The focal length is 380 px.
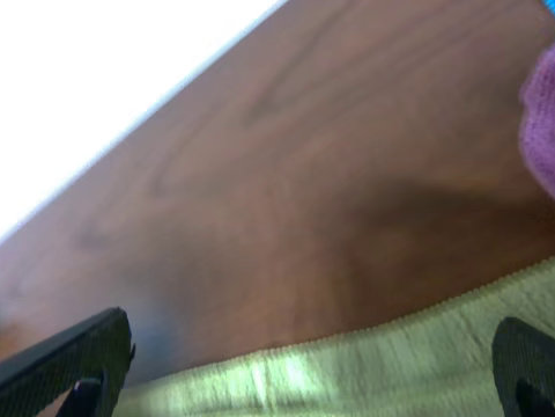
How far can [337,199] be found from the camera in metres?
0.187

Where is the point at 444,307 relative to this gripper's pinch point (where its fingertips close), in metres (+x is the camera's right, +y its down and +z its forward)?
(0.054, 0.002, 0.040)

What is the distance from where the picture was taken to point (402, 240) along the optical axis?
0.511 feet

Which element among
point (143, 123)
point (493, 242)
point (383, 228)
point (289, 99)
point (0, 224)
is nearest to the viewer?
point (493, 242)

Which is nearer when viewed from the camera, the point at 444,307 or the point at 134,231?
the point at 444,307

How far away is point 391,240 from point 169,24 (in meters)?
0.280

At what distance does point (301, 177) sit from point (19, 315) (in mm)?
304

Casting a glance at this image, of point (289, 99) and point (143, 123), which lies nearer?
point (289, 99)

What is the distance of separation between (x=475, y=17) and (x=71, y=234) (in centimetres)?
36.1

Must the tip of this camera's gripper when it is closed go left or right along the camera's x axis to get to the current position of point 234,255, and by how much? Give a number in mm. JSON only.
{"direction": "left", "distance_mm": 32}

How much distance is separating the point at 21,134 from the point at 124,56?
0.144 metres

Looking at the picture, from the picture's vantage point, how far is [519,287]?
122mm

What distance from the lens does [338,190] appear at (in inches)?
7.42

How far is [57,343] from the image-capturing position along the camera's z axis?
0.077m

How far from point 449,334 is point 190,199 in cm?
19.0

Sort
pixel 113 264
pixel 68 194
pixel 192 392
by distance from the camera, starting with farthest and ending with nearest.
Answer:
pixel 68 194 → pixel 113 264 → pixel 192 392

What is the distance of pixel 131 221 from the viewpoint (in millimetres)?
302

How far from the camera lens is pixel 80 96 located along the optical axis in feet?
1.217

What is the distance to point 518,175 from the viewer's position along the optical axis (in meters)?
0.137

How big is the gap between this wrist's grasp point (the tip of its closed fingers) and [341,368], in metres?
0.063

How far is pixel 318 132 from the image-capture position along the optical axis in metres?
0.215

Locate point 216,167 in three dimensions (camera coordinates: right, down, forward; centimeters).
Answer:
(-4.1, -2.8, 26.3)

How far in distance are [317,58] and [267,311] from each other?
164 mm

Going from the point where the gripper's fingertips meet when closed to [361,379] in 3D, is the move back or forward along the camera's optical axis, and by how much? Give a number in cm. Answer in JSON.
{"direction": "forward", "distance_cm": 4.7}

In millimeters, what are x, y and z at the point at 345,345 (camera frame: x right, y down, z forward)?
(28, 56, 152)

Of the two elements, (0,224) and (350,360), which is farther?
(0,224)

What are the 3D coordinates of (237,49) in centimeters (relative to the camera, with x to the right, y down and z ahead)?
(-3.3, -13.3, 31.6)
